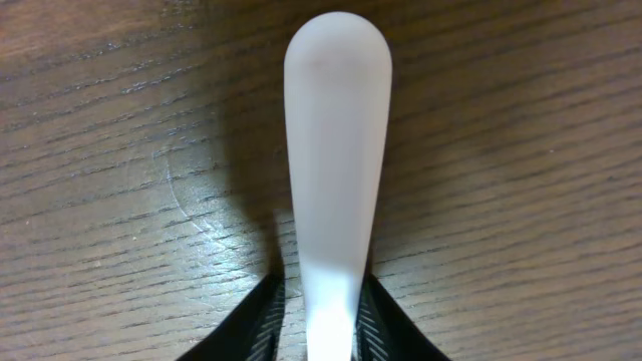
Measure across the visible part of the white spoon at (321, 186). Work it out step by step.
Physical size ≈ 2.1 cm
Opposite edges: (292, 186), (377, 186)
Size in pixels = 377 - 292 = 85 px
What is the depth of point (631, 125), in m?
0.074
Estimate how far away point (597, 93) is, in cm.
7.2
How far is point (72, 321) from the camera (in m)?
0.102
